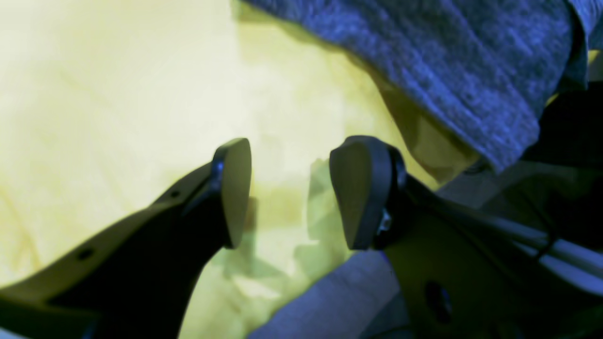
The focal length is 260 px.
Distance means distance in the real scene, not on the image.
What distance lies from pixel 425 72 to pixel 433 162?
5.9 centimetres

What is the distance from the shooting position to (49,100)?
0.105 m

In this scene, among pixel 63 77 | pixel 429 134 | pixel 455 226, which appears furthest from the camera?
pixel 429 134

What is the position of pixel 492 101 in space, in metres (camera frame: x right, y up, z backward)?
(0.085, 0.032, -0.116)

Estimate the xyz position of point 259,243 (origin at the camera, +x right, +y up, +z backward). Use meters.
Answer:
(-0.025, -0.038, -0.138)

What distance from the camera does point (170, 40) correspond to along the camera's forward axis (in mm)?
111

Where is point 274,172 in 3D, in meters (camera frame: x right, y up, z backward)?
(-0.017, 0.000, -0.132)

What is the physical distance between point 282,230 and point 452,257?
0.091 meters

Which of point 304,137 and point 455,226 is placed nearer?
point 455,226

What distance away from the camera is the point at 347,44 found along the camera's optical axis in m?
0.120

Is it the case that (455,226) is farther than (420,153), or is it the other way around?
(420,153)

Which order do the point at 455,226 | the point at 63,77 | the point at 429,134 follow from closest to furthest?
the point at 455,226 < the point at 63,77 < the point at 429,134

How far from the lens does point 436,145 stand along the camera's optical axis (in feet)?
0.500

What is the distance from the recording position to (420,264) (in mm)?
76

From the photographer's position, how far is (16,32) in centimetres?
9.9

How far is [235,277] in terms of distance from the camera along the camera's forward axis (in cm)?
13.8

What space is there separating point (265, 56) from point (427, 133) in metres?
0.099

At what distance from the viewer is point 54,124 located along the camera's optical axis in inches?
4.20

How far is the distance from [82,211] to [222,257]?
2.61 inches

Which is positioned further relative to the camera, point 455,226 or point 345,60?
point 345,60

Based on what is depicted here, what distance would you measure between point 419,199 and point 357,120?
73 mm

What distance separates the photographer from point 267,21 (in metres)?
0.119

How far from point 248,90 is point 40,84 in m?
0.084
